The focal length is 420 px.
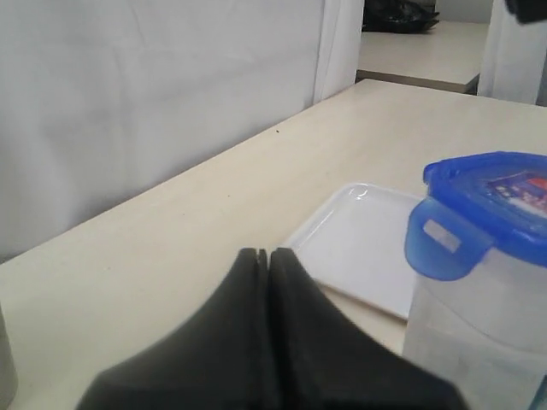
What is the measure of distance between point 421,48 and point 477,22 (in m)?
0.787

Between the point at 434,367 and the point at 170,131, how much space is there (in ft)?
1.452

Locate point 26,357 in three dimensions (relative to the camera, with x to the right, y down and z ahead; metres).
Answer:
(-0.176, 0.123, 0.305)

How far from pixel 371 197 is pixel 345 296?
18.2 cm

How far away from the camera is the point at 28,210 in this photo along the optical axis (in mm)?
419

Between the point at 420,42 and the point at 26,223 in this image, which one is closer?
the point at 26,223

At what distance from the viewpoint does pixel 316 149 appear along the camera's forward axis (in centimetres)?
65.1

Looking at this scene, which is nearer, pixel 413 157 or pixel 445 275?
pixel 445 275

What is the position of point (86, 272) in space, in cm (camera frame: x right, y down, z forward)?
(-16.9, 8.0, 38.8)

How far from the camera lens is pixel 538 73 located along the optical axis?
909mm

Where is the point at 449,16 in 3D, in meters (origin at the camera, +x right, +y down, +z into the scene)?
(0.867, -0.827, 2.077)

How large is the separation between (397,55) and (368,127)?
691mm

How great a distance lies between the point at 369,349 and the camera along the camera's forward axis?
68mm

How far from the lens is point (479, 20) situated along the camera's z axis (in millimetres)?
1979

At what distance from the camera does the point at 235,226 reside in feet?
1.501

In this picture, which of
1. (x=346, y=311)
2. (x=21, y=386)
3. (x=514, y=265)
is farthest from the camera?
(x=346, y=311)

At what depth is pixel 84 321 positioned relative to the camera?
33.6 centimetres

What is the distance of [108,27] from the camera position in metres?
0.438

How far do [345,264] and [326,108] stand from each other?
19.64 inches

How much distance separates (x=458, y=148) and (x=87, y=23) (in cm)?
53.6

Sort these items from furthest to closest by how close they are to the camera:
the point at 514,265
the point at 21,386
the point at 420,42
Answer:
1. the point at 420,42
2. the point at 21,386
3. the point at 514,265

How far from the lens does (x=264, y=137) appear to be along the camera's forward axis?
0.698 m

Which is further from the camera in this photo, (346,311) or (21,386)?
(346,311)
